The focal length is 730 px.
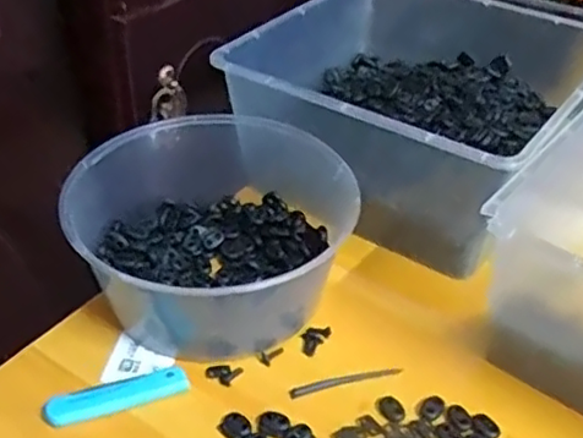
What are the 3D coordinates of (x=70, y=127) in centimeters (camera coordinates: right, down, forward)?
(-21.1, -8.7, 69.4)

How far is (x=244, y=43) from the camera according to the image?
689 mm

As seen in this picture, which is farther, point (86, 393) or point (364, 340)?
point (364, 340)

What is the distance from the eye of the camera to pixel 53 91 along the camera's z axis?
0.648 m

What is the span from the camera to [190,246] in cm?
64.0

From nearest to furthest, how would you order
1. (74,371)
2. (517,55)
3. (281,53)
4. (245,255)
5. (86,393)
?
(86,393), (74,371), (245,255), (281,53), (517,55)

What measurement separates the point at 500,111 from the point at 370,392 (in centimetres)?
33.2

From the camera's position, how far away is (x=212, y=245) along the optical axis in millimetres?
647

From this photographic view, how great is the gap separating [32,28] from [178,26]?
0.148 meters

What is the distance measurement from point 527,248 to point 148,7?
396mm

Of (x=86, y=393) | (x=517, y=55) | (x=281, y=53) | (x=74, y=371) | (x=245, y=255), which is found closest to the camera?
(x=86, y=393)

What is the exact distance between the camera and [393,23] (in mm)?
860

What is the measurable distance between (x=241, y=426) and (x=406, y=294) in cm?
20.1

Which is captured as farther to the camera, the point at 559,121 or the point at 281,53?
the point at 281,53

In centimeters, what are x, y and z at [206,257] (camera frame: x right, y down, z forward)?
(-7.5, 3.4, 64.0)

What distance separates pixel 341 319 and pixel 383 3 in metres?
0.429

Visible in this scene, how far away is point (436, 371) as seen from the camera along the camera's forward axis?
0.562 metres

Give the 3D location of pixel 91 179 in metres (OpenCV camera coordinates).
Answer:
(-0.164, -0.033, 0.598)

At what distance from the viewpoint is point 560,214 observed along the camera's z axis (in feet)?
2.187

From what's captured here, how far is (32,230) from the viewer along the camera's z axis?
0.712m

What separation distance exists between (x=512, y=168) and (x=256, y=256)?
9.06 inches

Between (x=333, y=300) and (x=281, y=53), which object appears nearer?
(x=333, y=300)

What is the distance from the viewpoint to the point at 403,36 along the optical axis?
33.94 inches
